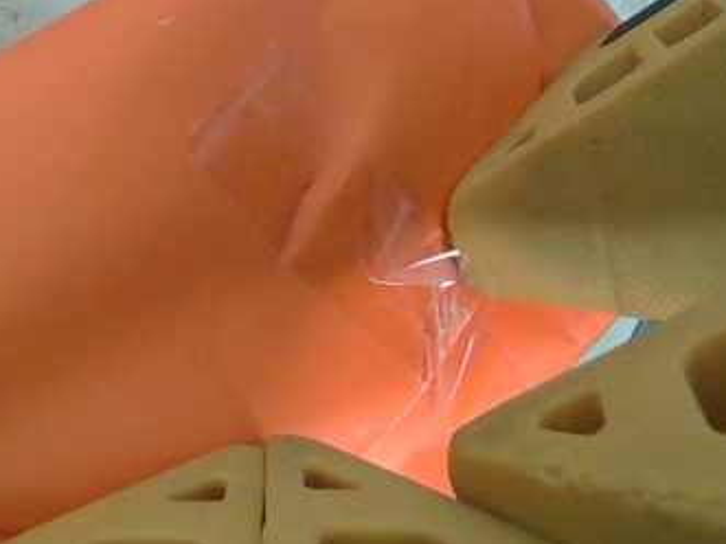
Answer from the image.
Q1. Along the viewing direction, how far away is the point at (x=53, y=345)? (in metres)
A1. Looks like 0.092 m.

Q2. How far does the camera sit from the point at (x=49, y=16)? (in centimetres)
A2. The camera is 23.8 cm from the point at (x=49, y=16).

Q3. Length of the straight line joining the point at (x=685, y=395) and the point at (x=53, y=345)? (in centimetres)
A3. The distance is about 6.2 cm.

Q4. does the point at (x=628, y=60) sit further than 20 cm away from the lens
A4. no

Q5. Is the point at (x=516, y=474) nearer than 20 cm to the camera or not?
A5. yes

